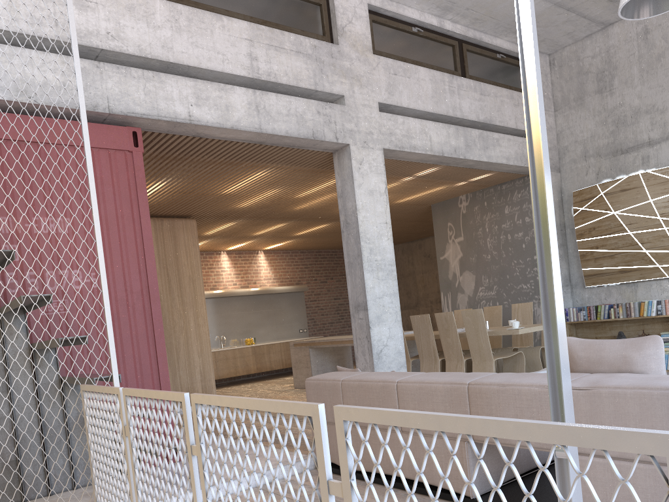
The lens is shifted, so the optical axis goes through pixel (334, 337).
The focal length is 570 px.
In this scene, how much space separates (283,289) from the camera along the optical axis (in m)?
14.6

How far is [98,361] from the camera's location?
496 cm

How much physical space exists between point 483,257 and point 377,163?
4094mm

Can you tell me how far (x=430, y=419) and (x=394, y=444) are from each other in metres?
2.81

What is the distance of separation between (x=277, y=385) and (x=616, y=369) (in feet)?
30.9

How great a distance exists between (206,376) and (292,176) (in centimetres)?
371

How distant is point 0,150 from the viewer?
4.59 meters

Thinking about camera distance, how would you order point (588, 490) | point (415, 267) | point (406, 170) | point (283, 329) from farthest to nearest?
point (415, 267) → point (283, 329) → point (406, 170) → point (588, 490)

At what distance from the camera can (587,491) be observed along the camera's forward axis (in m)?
2.91

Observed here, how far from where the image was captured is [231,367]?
43.1 ft

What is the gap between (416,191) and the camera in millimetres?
9788

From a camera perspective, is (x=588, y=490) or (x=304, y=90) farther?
(x=304, y=90)

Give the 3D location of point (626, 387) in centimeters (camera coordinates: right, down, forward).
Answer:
(139, 24, 272)

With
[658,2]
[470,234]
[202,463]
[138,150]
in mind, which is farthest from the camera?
[470,234]

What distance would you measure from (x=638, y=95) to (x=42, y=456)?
8873 millimetres

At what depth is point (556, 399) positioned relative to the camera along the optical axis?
90.2 inches

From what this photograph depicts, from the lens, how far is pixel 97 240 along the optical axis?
3.93 m

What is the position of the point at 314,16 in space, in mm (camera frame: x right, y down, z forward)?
(-228, -3662, 6546)

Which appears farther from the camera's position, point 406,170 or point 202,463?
point 406,170

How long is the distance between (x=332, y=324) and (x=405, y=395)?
40.9 feet

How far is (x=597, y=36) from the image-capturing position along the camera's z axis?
28.4 ft

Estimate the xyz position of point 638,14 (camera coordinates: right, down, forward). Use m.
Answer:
(2.02, -2.14, 3.80)

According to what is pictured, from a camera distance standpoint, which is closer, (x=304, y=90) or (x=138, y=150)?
(x=138, y=150)
